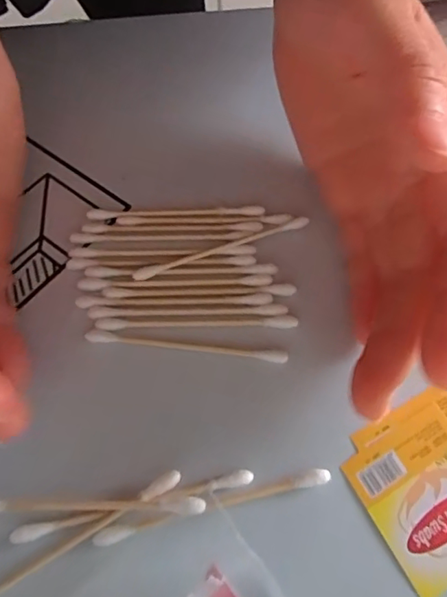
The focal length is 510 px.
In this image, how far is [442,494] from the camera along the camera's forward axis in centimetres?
16.3

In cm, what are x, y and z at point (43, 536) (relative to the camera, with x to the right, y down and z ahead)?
(-5.2, 6.8, 16.6)

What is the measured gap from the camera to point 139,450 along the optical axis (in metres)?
0.176

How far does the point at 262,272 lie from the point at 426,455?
0.084 m

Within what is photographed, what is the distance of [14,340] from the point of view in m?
0.183

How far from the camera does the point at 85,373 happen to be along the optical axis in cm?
18.6

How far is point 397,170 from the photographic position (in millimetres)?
158

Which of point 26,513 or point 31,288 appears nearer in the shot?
point 26,513

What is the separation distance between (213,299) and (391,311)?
67 millimetres

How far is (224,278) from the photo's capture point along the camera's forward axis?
0.642ft

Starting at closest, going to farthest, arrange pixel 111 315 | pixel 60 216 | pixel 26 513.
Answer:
pixel 26 513 < pixel 111 315 < pixel 60 216

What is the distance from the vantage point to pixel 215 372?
0.185 metres

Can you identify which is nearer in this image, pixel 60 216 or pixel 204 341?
pixel 204 341

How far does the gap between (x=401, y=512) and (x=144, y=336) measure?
102mm

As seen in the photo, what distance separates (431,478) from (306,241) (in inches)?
3.69

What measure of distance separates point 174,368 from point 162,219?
62 mm

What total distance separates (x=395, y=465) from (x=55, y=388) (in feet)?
0.374

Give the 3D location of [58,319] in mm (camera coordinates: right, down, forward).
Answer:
(-59, 6, 194)

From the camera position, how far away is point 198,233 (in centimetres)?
20.4

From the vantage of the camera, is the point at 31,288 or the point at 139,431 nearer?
the point at 139,431

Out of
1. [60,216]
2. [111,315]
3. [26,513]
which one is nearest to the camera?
[26,513]

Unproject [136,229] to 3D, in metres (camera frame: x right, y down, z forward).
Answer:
(-0.035, -0.029, 0.209)

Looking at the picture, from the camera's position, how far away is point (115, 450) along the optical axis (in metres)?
0.177
